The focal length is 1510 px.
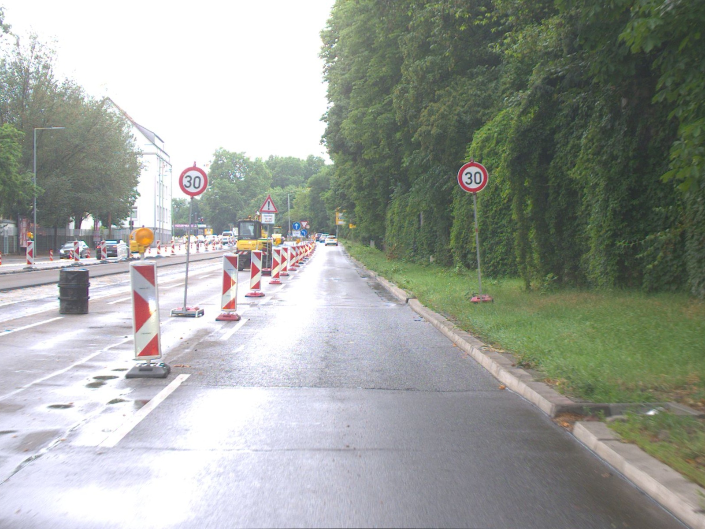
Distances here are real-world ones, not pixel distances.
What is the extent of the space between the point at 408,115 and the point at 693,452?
52.5m

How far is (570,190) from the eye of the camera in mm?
33264

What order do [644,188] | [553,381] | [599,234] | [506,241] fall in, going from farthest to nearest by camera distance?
[506,241]
[599,234]
[644,188]
[553,381]

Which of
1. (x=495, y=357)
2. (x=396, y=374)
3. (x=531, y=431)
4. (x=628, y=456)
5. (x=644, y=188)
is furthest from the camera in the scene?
(x=644, y=188)

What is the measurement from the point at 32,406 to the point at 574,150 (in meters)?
21.3

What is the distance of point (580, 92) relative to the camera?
34.0 meters

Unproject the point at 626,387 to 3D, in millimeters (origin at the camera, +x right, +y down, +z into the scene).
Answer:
(2444, 1089, 13453)

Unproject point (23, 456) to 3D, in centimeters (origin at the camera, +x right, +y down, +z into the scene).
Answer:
(-227, 131, 1041)

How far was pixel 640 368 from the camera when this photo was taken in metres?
15.4

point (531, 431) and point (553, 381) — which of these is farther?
point (553, 381)

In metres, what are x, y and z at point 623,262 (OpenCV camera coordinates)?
(5.10, -0.03, 28.41)

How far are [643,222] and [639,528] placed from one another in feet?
68.1

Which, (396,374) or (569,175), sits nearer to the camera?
(396,374)

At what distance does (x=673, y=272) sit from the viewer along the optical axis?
27877mm

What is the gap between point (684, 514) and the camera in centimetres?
829

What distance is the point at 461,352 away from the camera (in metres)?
20.9

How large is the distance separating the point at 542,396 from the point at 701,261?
1177 centimetres

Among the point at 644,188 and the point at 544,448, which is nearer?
the point at 544,448

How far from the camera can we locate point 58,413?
1288cm

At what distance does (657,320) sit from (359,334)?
5363 mm

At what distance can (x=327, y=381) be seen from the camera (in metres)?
16.4

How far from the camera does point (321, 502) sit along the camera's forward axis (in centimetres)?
862

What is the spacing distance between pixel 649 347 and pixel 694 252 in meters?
10.5
